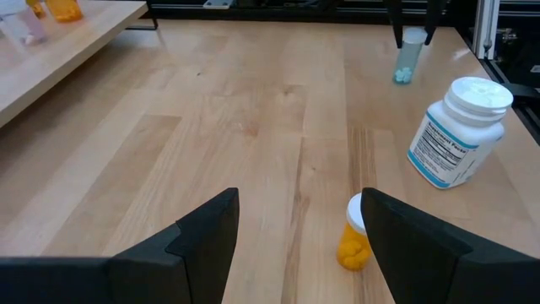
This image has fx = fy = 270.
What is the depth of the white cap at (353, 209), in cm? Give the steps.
Actual span ~ 1.9 cm
Endpoints: (352, 197), (357, 231)
Apparent span = sqrt((357 - 352)**2 + (231 - 197)**2) = 34 px
Distance from the camera = focal length * actual span / apparent span = 270 * 1.9 / 34 = 15.1 cm
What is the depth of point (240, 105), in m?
0.326
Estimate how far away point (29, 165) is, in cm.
27.1
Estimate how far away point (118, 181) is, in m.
0.253
